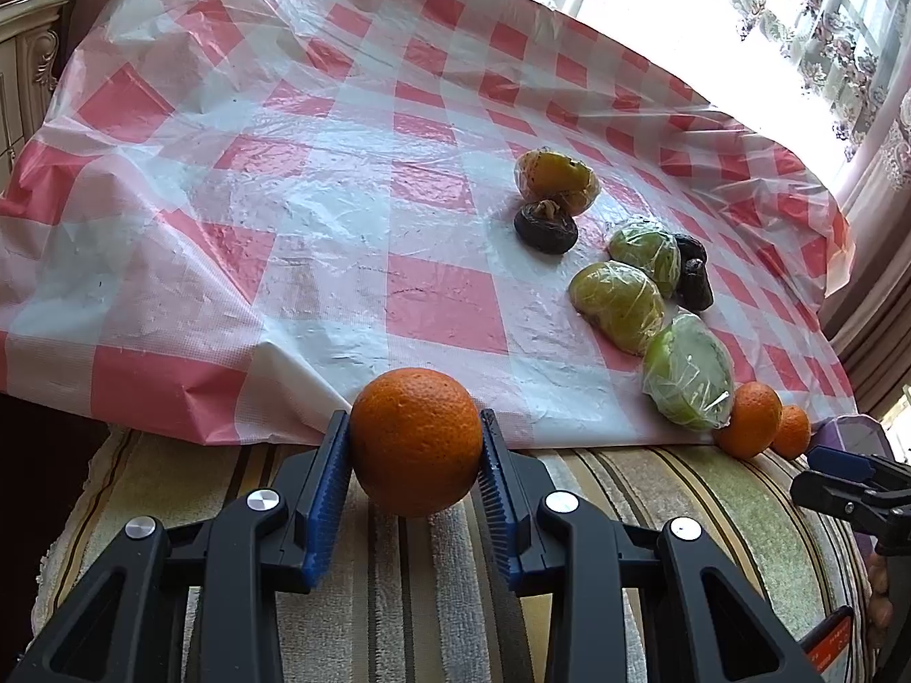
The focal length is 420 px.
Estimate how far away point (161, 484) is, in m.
0.107
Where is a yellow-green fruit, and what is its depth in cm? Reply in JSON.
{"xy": [542, 172], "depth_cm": 25.2}
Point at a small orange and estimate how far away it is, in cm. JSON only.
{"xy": [414, 422], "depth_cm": 9.6}
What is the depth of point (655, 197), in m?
0.438
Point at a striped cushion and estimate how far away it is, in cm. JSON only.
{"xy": [411, 642], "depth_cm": 8.9}
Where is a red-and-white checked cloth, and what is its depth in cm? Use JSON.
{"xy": [261, 203], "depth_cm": 21.1}
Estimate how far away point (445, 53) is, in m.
0.489
